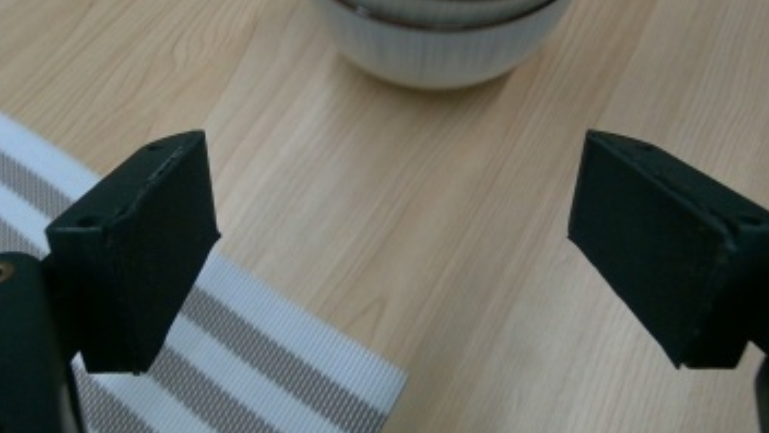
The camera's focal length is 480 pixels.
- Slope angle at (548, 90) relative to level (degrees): 0
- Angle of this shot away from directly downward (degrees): 25
